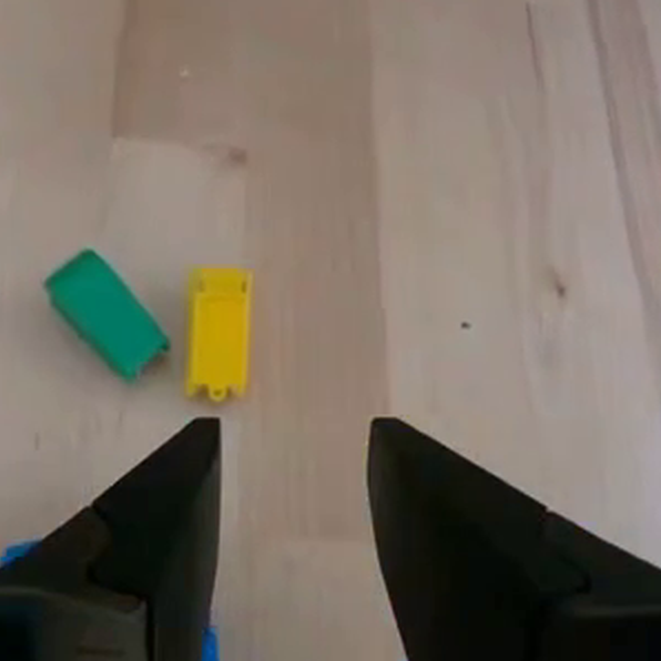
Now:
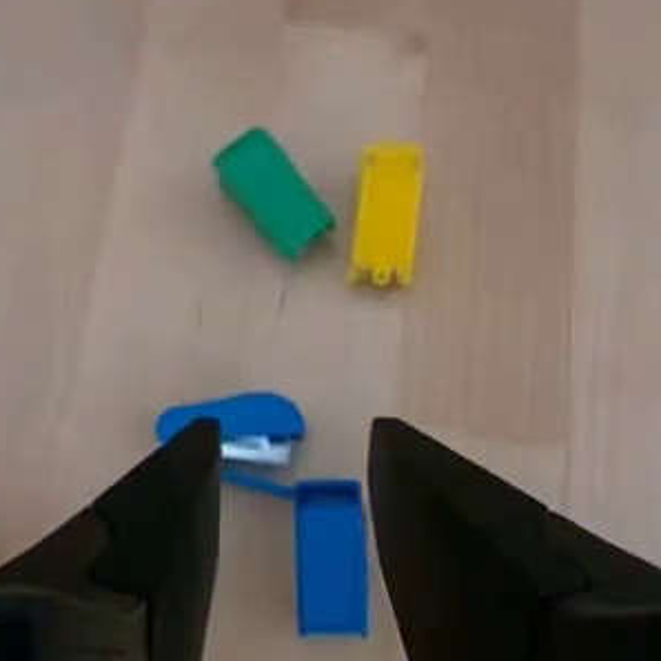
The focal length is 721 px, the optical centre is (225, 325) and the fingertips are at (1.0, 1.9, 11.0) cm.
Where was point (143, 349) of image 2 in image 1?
out of view
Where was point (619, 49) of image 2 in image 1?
[412, 167]
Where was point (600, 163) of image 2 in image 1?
[402, 272]
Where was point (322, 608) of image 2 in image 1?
out of view
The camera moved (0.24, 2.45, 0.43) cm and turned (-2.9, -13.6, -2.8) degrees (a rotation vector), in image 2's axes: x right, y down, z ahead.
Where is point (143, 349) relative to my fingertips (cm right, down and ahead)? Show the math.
In image 1: out of view, so can't triangulate
Estimated depth ~ 21.3 cm
Right of the camera = (x - centre x) * depth / focal length = (143 - 225) * 21.3 / 721 = -2.4 cm
Down from the camera = (y - centre y) * depth / focal length = (349 - 325) * 21.3 / 721 = 0.7 cm
Offset = (right, down, depth) - fingertips = (-2.4, 0.7, 21.3) - (1.0, 1.9, 11.0) = (-3.4, -1.2, 10.3) cm
Between the fingers? no
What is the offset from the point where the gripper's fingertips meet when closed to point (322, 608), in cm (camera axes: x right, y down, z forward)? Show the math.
In image 1: out of view, so can't triangulate
Estimated depth ~ 17.3 cm
Right of the camera = (x - centre x) * depth / focal length = (322 - 225) * 17.3 / 721 = 2.3 cm
Down from the camera = (y - centre y) * depth / focal length = (608 - 325) * 17.3 / 721 = 6.8 cm
Offset = (right, down, depth) - fingertips = (2.3, 6.8, 17.3) - (1.0, 1.9, 11.0) = (1.3, 4.9, 6.3) cm
Between the fingers? no
